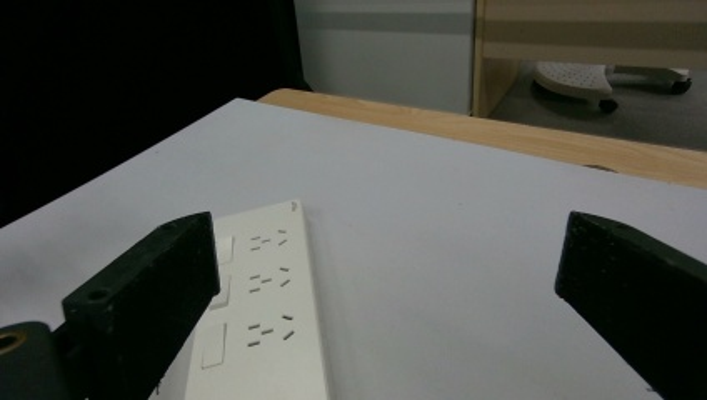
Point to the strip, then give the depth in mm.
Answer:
(257, 307), 253 mm

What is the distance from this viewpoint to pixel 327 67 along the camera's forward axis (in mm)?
1714

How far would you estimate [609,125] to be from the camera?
4.638 feet

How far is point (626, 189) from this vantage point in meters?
0.321

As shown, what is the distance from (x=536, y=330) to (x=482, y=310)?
3.4 centimetres

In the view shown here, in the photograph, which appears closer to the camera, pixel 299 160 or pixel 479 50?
pixel 299 160

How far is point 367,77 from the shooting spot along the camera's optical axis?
5.394 feet

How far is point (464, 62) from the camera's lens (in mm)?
1407

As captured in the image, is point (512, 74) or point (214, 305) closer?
point (214, 305)

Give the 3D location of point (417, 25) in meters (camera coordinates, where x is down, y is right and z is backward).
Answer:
(-0.678, 0.252, -1.408)

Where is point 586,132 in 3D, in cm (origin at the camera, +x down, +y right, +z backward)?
(-26.2, 91.1, -140.6)

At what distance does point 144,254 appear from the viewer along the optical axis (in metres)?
0.072

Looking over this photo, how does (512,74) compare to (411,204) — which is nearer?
(411,204)

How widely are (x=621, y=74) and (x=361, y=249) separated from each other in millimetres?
1941

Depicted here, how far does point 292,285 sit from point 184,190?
24.1 centimetres

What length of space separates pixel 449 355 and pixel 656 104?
5.866ft

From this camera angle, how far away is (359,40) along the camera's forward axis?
5.123 feet

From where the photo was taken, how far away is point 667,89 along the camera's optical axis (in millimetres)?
1553
